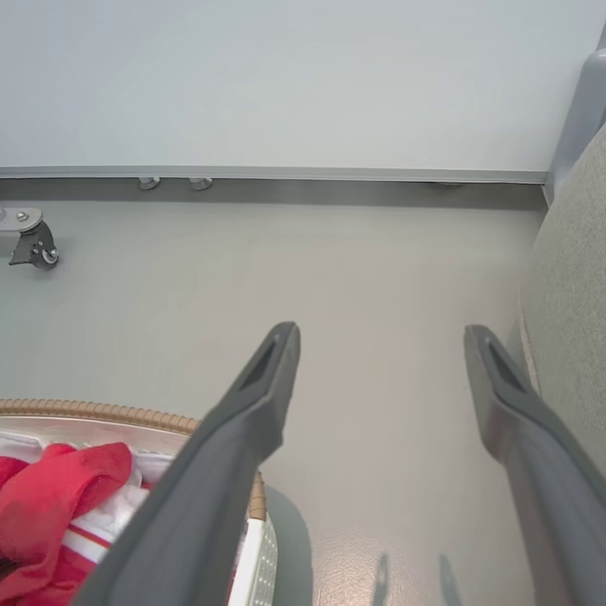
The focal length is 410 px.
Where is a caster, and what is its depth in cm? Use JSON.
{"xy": [34, 249], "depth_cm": 55.2}
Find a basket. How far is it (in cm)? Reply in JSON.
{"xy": [87, 423], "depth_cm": 29.3}
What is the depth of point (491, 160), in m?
0.56
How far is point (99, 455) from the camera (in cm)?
26.6
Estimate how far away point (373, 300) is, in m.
0.53
